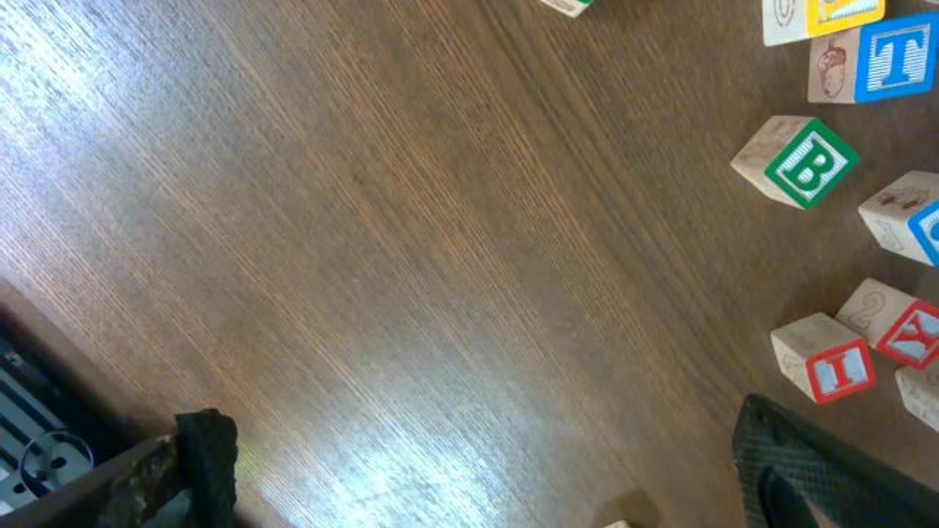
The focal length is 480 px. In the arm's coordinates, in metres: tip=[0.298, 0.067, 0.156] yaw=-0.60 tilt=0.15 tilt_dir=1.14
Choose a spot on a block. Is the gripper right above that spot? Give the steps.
Block: at (823, 357)
Where the gripper would land: (477, 233)
Gap right in the image ≈ 0.178 m
Gap up in the image ≈ -0.054 m
Image right, in the arm's axes = (cos(yaw), sin(yaw)) = (cos(-0.60), sin(-0.60)) = (0.825, -0.565)
Image up, in the arm's axes = (-sin(yaw), cos(yaw)) = (0.565, 0.825)
Move = gap right × image right + gap up × image up = 0.178 × (0.825, -0.565) + (-0.054) × (0.565, 0.825) = (0.116, -0.145) m
Goal = tip + move = (0.298, 0.067) + (0.116, -0.145) = (0.414, -0.078) m
Distance to move = √(0.116² + (-0.145)²) = 0.186 m
Lined up (within 0.02 m)? 0.186 ≥ 0.02, so no
